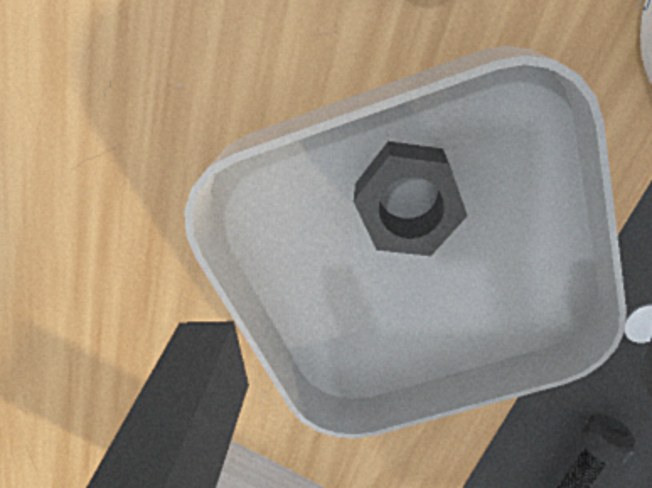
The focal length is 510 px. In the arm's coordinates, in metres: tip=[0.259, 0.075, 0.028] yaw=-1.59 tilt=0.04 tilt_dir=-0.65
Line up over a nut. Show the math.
Nut: pixel (422, 226)
Where the gripper would land: (414, 186)
Gap right in the image: about 0.002 m
Gap up in the image: about -0.010 m
Image right, in the arm's axes = (cos(yaw), sin(yaw)) = (cos(-1.59), sin(-1.59)) = (-0.019, -1.000)
Image up, in the arm's axes = (-sin(yaw), cos(yaw)) = (1.000, -0.019)
Move = gap right * image right + gap up * image up = 0.002 * (-0.019, -1.000) + (-0.010) * (1.000, -0.019) = (-0.010, -0.002) m
New position = tip + move = (0.259, 0.075) + (-0.010, -0.002) = (0.249, 0.073) m
Length of the move = sqrt((-0.010)^2 + (-0.002)^2) = 0.010 m
Lined up to begin with (within 0.02 m)? 0.010 < 0.02, so yes
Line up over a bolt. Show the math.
Bolt: pixel (598, 451)
Where the gripper would land: (414, 186)
Gap right in the image: about 0.081 m
Gap up in the image: about -0.119 m
Image right, in the arm's axes = (cos(yaw), sin(yaw)) = (cos(-1.59), sin(-1.59)) = (-0.019, -1.000)
Image up, in the arm's axes = (-sin(yaw), cos(yaw)) = (1.000, -0.019)
Move = gap right * image right + gap up * image up = 0.081 * (-0.019, -1.000) + (-0.119) * (1.000, -0.019) = (-0.121, -0.079) m
New position = tip + move = (0.259, 0.075) + (-0.121, -0.079) = (0.138, -0.004) m
Length of the move = sqrt((-0.121)^2 + (-0.079)^2) = 0.145 m
Lined up to begin with (within 0.02 m)? 0.145 >= 0.02, so no
